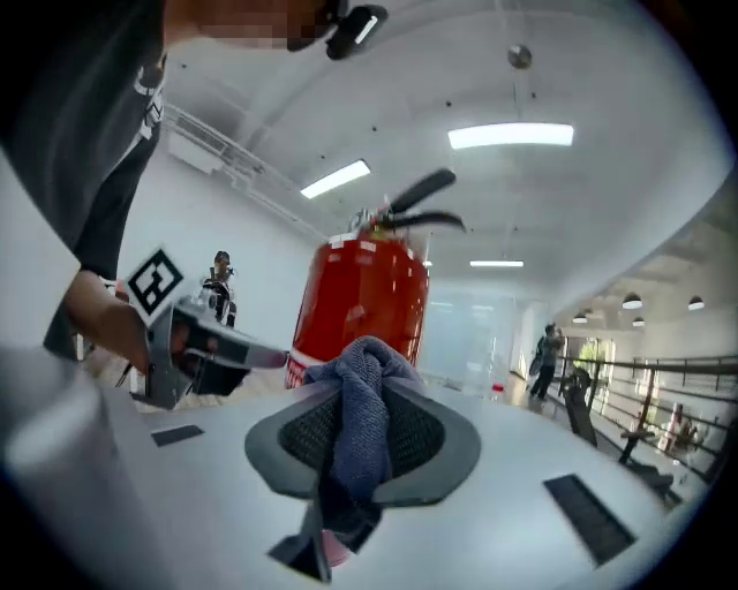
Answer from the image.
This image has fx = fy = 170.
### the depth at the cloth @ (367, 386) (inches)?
3.4 in.

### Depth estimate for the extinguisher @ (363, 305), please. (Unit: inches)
5.2 in.

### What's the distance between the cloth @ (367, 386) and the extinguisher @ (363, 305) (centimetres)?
6.1 cm.

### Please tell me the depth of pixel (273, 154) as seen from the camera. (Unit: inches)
93.3 in.

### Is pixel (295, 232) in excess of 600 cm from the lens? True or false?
False.

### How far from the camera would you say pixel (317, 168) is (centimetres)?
275.8 cm.

